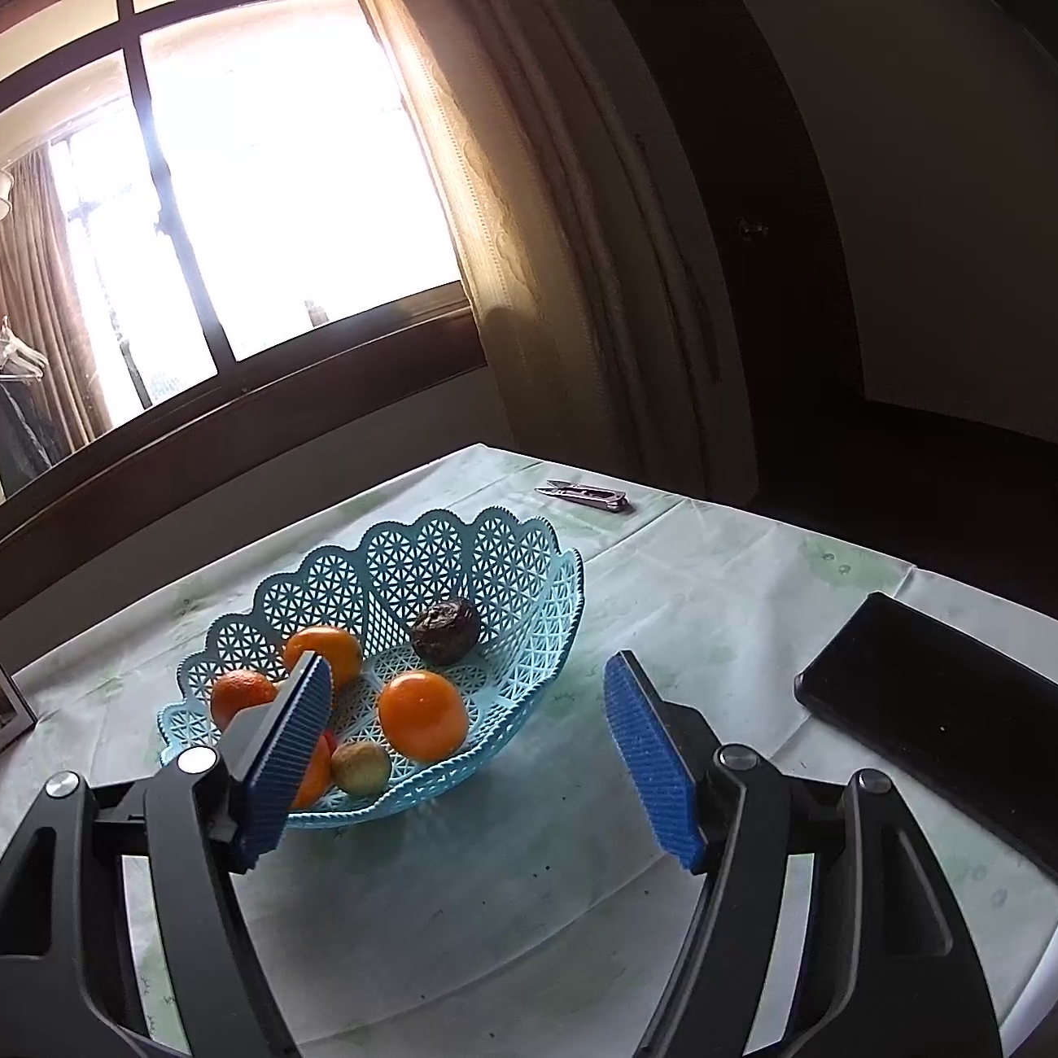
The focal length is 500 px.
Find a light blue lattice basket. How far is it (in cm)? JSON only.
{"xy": [507, 563], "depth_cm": 27.4}
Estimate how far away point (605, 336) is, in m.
0.769
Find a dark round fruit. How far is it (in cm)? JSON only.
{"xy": [443, 633], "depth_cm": 25.3}
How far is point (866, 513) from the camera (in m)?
1.166
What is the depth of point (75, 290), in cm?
63.1
